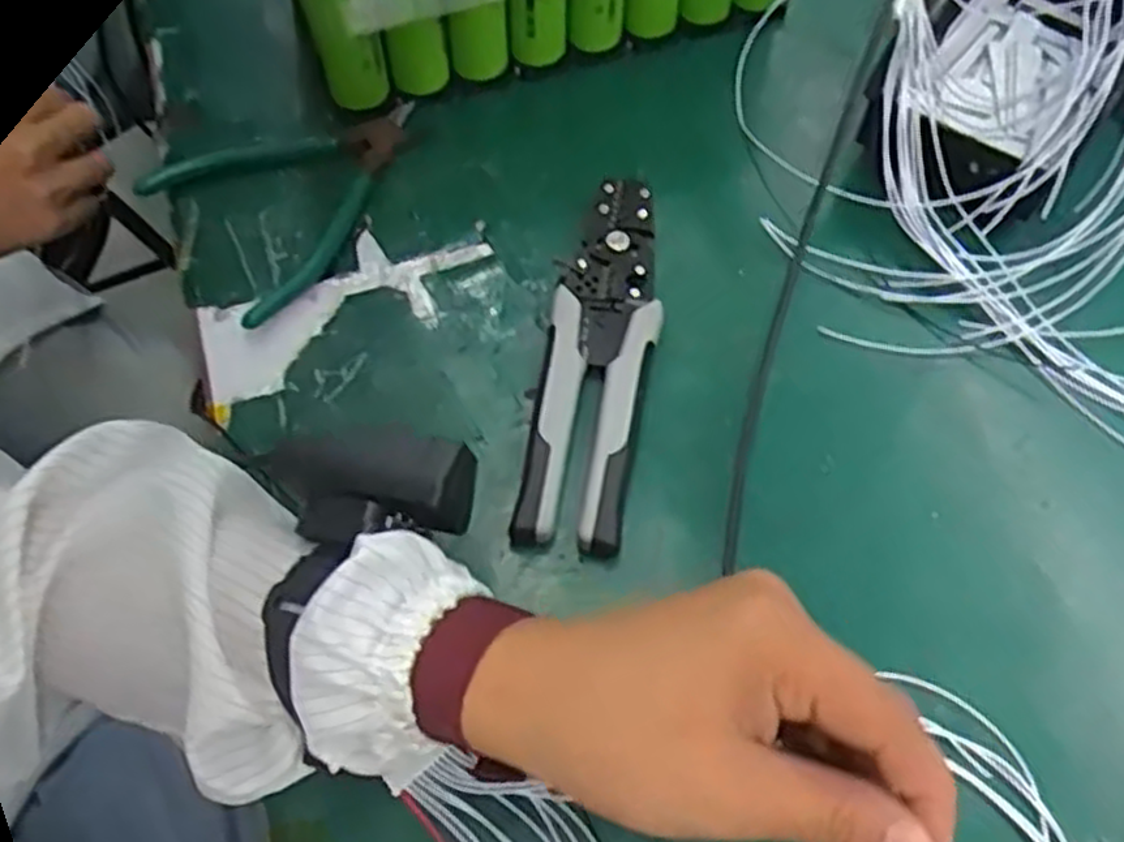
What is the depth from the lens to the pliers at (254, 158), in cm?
48.6
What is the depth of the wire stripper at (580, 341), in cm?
44.2
